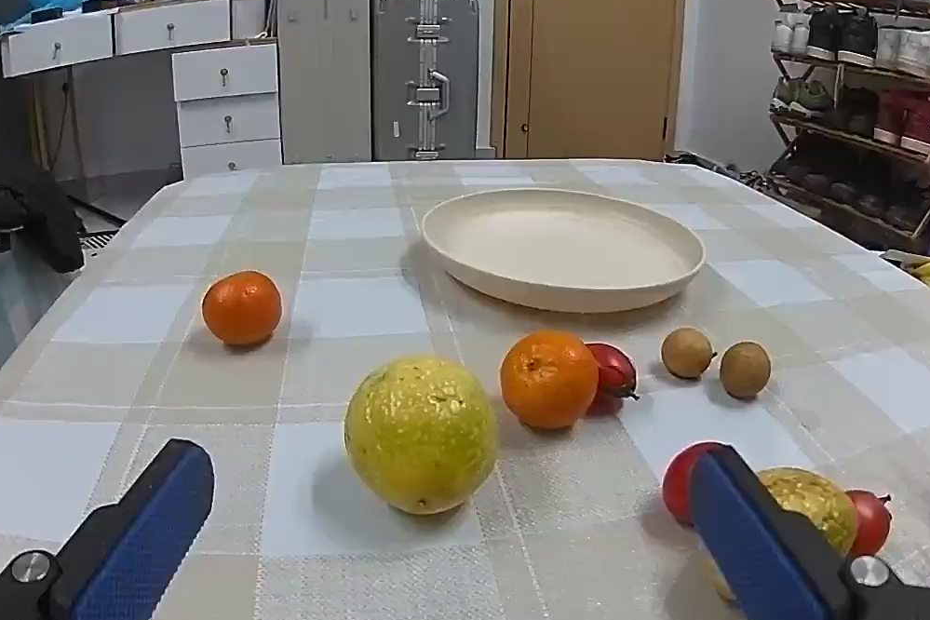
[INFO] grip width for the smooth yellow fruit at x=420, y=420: 53 millimeters
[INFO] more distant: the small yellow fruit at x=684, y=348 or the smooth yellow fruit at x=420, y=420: the small yellow fruit
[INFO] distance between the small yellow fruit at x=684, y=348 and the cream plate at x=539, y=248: 171 millimeters
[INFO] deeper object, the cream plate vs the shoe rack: the shoe rack
